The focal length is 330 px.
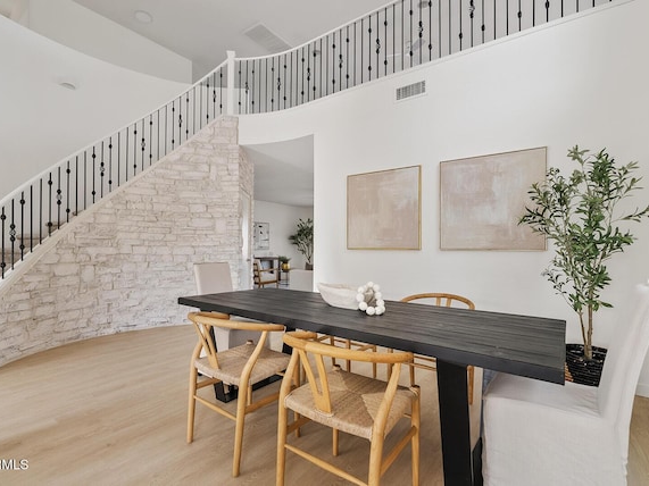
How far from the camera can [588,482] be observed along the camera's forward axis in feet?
4.25

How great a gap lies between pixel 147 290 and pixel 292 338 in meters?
4.10

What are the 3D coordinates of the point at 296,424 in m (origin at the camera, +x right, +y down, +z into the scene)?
(-0.15, 0.92, 1.68)

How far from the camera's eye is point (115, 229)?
14.4 ft

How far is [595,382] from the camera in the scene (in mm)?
2367

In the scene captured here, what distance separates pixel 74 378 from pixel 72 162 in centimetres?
376

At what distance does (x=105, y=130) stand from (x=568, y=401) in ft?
22.3

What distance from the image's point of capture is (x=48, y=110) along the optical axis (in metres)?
4.82

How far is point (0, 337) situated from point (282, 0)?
591 cm

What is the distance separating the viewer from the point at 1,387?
266 cm

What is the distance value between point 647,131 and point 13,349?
6.16 metres

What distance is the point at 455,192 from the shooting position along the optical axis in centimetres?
349

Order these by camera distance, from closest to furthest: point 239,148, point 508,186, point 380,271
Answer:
point 508,186 < point 380,271 < point 239,148

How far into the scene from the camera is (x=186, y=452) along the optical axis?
6.12 feet

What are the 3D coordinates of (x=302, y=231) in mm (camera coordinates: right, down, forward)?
(-758, -408, 11111)

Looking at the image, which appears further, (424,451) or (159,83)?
(159,83)

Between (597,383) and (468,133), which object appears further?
(468,133)

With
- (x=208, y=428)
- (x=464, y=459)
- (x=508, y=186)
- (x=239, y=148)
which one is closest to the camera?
(x=464, y=459)

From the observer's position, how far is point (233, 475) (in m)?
1.67

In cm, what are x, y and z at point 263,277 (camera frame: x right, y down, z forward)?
(-159, 88, 835)

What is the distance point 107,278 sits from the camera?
4299 millimetres

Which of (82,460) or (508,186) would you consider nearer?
(82,460)

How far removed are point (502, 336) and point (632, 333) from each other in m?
0.43
